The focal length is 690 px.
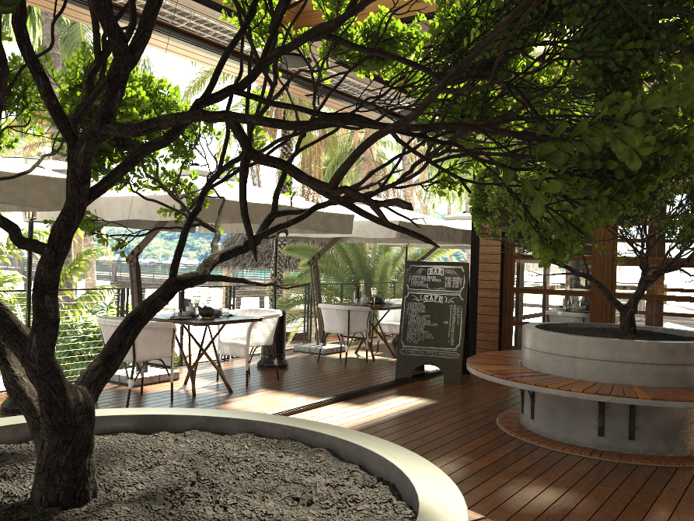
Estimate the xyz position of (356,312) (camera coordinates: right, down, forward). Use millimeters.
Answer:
(121, 689, 9059)

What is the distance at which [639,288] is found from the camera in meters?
5.37

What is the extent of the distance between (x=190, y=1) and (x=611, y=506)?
397cm

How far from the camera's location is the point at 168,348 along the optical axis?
643 centimetres

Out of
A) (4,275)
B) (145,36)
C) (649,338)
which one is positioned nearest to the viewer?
(145,36)

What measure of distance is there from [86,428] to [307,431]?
83 centimetres

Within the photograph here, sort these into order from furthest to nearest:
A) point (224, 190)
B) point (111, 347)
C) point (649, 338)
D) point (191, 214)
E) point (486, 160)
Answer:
point (224, 190) → point (649, 338) → point (191, 214) → point (111, 347) → point (486, 160)

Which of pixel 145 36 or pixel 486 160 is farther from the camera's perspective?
pixel 486 160

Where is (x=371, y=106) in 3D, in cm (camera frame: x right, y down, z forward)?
(25, -158, 705)

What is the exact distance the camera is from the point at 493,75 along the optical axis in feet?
1.97

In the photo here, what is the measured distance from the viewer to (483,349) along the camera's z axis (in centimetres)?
944

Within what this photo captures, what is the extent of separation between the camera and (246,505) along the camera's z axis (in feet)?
4.95

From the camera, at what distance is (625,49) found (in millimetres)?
1480

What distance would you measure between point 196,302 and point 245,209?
243 inches

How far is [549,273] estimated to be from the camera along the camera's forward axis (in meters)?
9.10

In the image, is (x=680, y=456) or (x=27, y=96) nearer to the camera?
(x=27, y=96)

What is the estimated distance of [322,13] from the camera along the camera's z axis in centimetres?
498

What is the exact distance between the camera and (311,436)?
2160 millimetres

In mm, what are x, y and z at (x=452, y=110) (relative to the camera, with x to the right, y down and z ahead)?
(324, -462, 2125)

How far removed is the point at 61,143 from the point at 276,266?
6379 millimetres

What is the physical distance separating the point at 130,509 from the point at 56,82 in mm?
1832

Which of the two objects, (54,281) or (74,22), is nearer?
(54,281)

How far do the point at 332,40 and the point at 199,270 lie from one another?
89 cm
